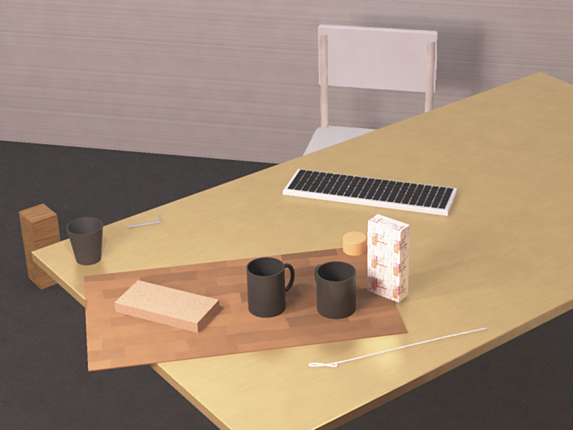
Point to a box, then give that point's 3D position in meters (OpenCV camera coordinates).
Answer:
(167, 306), at (-0.262, 0.201, 2.698)

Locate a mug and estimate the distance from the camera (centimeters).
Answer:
[267, 287], 265.7 centimeters

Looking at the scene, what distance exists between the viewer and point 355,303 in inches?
106.44

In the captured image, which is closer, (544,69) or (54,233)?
(54,233)

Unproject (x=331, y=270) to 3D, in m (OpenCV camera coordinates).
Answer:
(0.099, 0.123, 2.722)

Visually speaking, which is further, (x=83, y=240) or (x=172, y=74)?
(x=172, y=74)

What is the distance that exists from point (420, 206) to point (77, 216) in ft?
7.086

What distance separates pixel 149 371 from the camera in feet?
13.065

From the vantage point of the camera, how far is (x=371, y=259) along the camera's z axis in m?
2.735

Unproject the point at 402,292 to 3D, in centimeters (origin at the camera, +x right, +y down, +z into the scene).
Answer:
(25.9, 17.2, 273.7)

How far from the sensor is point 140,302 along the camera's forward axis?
2.713 m

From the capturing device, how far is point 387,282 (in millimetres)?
2732

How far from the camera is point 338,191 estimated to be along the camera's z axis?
317.3 centimetres

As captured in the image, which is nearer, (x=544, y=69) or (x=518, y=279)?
(x=518, y=279)

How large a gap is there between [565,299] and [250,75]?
261.0 centimetres

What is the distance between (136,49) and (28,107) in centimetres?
61.6

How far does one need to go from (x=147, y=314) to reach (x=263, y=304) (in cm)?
25.6

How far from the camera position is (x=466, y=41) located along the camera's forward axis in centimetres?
481.4

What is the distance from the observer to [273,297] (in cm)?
267.4
